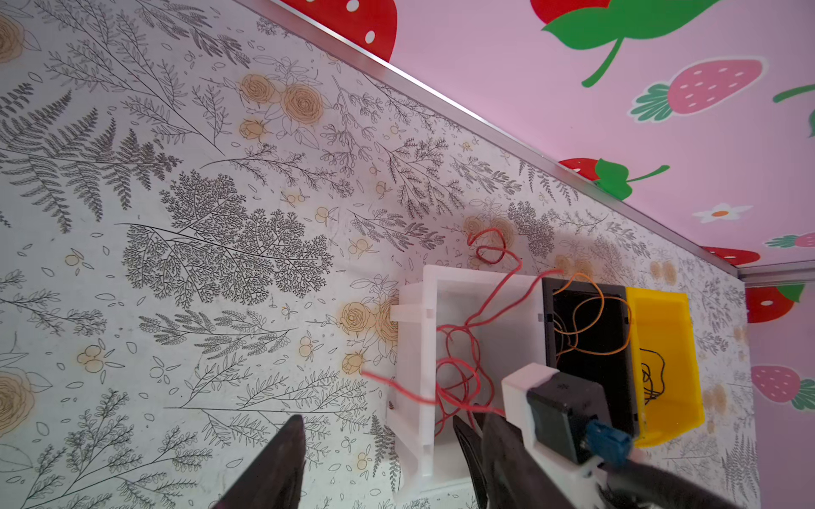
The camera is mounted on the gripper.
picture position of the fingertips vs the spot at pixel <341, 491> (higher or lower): higher
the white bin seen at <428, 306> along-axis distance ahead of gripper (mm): 120
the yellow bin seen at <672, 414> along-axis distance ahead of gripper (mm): 173
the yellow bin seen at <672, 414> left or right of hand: right
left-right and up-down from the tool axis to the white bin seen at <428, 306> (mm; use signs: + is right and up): [27, -35]
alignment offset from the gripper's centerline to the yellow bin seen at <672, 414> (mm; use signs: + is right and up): [347, -223]
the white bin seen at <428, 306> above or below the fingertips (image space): above
